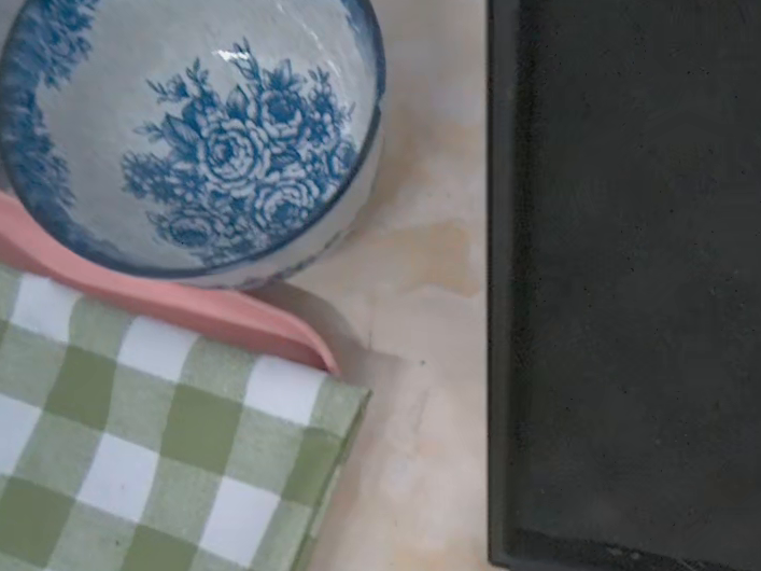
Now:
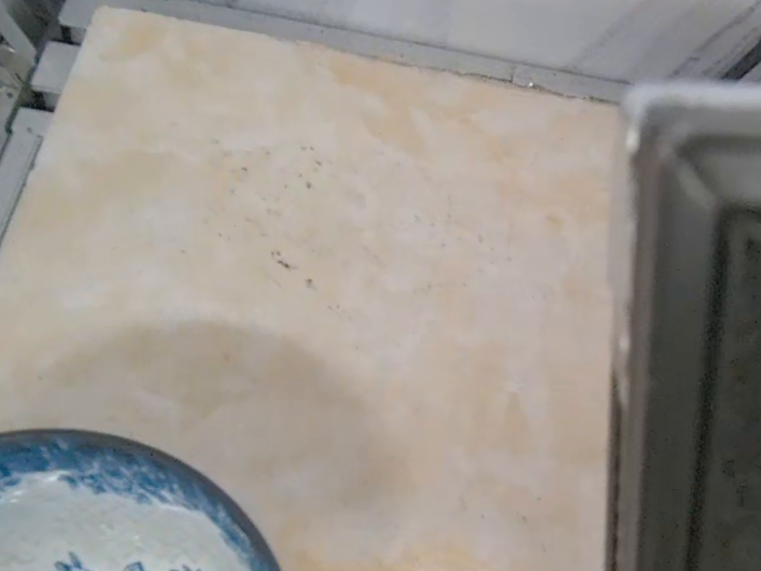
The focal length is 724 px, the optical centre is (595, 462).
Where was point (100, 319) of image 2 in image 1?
out of view
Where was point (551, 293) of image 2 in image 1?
out of view
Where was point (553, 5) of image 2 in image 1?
out of view
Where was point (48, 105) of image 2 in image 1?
out of view
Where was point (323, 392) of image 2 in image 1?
out of view
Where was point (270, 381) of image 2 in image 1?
out of view
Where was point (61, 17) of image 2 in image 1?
out of view
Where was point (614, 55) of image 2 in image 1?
out of view
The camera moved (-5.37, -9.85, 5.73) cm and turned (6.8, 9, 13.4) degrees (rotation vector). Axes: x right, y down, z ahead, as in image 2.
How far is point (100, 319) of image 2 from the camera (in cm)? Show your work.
Same point in image 1: out of view, so can't triangulate
Estimated depth ≈ 23.5 cm
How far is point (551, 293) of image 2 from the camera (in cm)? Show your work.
Same point in image 1: out of view, so can't triangulate
Estimated depth ≈ 25.5 cm
